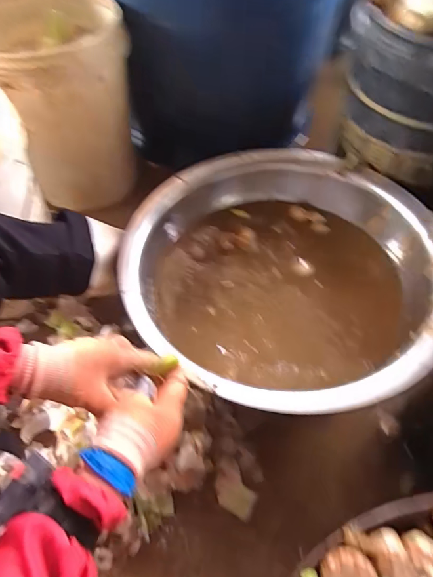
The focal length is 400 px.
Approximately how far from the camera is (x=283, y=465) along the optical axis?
2.194 ft

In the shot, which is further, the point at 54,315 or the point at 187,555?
the point at 54,315

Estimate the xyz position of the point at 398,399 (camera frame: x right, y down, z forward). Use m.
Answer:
(0.325, 0.201, 0.722)

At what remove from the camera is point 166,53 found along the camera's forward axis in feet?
3.346

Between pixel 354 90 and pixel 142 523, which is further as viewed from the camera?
pixel 354 90

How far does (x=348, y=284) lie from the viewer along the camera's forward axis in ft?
2.660

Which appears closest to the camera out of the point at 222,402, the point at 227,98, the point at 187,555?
the point at 187,555

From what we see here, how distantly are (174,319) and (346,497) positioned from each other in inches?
16.56

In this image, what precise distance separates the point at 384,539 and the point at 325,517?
7.90 inches

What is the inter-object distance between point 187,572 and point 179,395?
32.9 centimetres

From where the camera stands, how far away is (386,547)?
42.7 cm

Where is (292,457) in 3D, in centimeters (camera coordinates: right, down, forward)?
(13.1, 29.2, 67.5)

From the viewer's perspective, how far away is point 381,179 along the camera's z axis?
2.782 feet

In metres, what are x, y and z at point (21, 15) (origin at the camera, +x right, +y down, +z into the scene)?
(-0.445, -0.617, 0.972)

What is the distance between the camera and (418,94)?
2.395ft

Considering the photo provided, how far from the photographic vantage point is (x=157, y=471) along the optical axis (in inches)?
23.75

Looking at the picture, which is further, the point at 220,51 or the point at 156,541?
the point at 220,51

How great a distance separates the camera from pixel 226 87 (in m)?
1.091

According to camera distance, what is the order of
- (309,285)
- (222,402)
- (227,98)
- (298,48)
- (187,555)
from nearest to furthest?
(187,555) < (222,402) < (309,285) < (298,48) < (227,98)

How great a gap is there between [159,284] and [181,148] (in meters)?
0.706

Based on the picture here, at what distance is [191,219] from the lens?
0.891m

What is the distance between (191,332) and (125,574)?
1.319 ft

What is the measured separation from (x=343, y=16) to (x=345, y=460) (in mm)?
906
